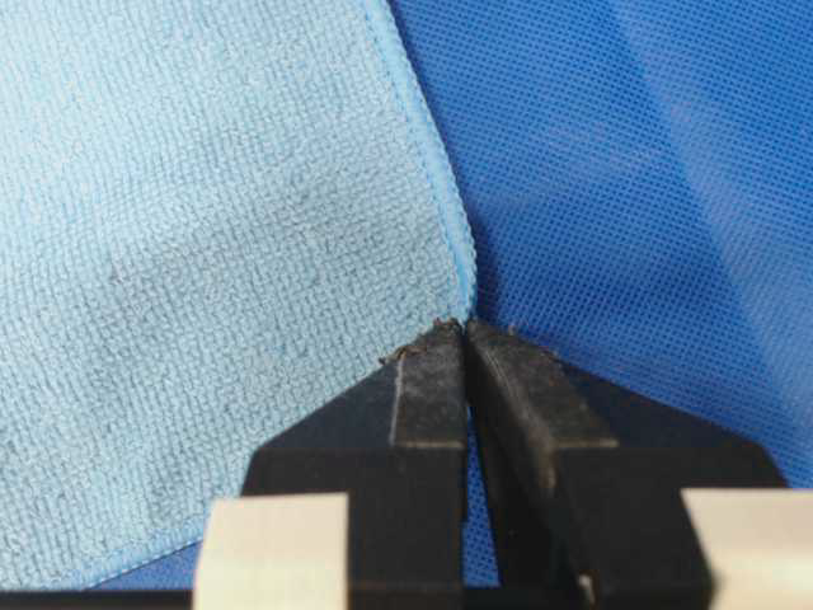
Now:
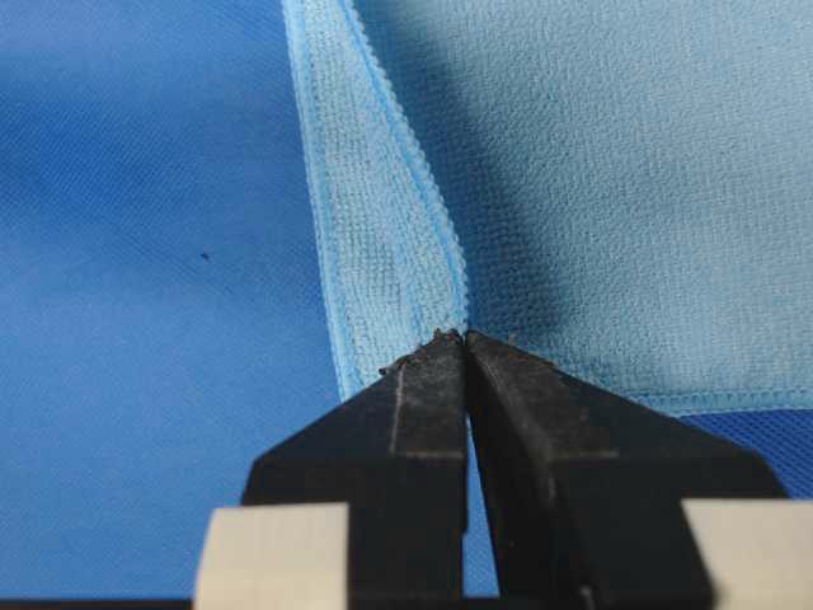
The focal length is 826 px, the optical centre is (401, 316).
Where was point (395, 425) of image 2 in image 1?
on the gripper
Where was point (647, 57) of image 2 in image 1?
out of view
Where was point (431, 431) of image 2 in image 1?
on the gripper
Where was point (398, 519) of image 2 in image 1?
on the gripper
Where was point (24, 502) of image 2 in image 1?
out of view
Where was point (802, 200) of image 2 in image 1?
out of view
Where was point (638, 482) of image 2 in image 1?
on the gripper
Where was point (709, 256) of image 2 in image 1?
out of view
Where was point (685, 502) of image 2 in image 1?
on the gripper
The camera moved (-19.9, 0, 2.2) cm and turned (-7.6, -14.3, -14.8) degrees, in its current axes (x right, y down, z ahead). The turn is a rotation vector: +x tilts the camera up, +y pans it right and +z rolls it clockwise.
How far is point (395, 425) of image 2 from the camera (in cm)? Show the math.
In image 1: it moves with the camera, so can't triangulate
Depth by eye: about 9.8 cm
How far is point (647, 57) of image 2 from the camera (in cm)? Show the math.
In image 1: out of view, so can't triangulate
Depth by eye: about 18.6 cm
